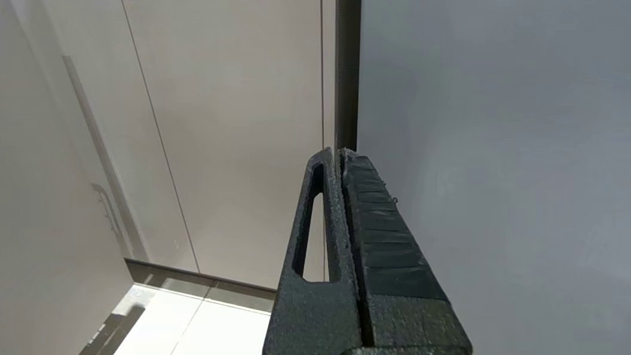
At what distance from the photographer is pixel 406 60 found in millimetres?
427

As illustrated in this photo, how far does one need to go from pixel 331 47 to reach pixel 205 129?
27.1cm

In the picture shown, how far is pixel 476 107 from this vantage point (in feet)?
1.43

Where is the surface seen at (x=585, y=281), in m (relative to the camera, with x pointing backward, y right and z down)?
(-0.525, 0.370, 0.142)

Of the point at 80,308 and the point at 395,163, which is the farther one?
the point at 80,308

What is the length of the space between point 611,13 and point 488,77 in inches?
4.48

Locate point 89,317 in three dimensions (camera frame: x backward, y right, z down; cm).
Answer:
(-79.6, -48.6, 30.0)

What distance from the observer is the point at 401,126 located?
0.48 metres

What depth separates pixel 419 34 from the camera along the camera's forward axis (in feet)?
1.33

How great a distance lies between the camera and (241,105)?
2.012ft

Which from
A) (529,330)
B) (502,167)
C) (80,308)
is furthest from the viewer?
(80,308)

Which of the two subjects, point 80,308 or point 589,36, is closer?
point 589,36

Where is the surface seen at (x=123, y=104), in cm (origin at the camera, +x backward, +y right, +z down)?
(-67.6, -34.9, -13.3)

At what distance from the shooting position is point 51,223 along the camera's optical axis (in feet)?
2.16

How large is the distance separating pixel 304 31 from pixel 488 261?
1.378 ft

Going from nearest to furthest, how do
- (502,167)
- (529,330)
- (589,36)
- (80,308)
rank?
1. (589,36)
2. (502,167)
3. (529,330)
4. (80,308)

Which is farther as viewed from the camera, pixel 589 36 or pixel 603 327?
pixel 603 327

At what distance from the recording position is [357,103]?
48.9 centimetres

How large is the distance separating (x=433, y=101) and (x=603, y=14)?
0.561 feet

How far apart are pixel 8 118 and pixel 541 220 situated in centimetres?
77.2

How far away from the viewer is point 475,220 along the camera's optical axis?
521mm

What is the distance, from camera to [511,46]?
0.39 metres

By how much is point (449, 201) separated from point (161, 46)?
1.612ft
